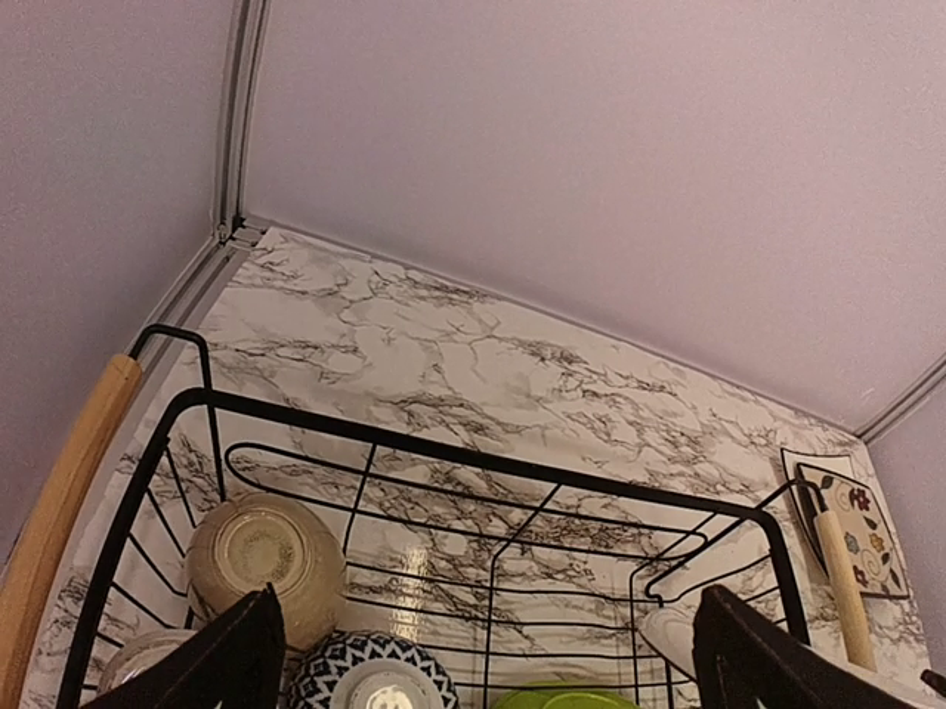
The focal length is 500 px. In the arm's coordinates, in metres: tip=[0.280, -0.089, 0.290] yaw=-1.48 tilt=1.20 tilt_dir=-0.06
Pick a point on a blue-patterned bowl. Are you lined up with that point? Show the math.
Blue-patterned bowl: at (356, 671)
Where the gripper would land if lowered vertically: (355, 689)
Gap right in the picture ≈ 0.000 m
Gap up in the picture ≈ 0.012 m
Picture right, in the arm's axes = (cos(yaw), sin(yaw)) = (cos(-1.48), sin(-1.48)) = (0.091, -0.996)
Picture up, in the arm's axes = (-sin(yaw), cos(yaw)) = (0.996, 0.091)
Move = gap right * picture right + gap up * picture up = 0.000 * (0.091, -0.996) + 0.012 * (0.996, 0.091) = (0.012, 0.001) m
Goal = tip + move = (0.280, -0.089) + (0.012, 0.001) = (0.292, -0.088) m
Distance to move = sqrt(0.012^2 + 0.001^2) = 0.012 m
Lined up (within 0.02 m)? 0.012 < 0.02, so yes
